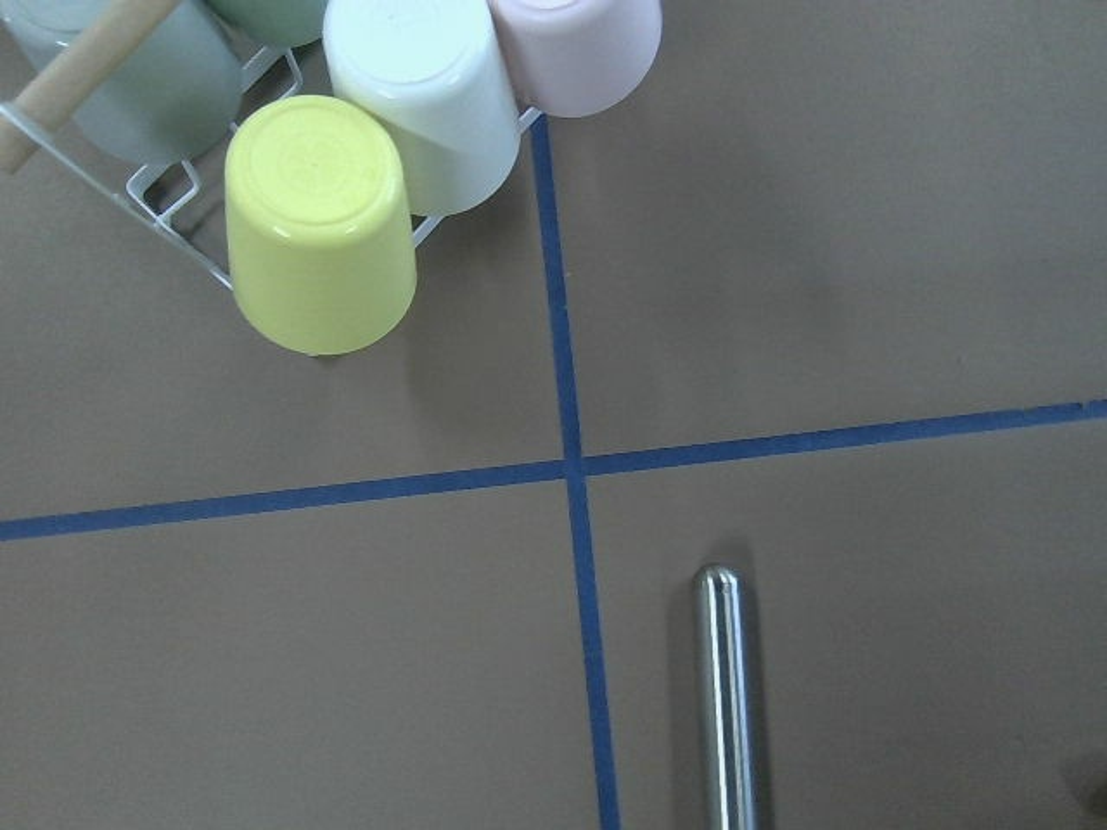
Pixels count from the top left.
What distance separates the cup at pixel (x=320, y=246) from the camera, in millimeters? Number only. 265
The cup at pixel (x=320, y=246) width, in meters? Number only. 0.062
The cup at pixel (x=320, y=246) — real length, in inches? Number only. 3.8
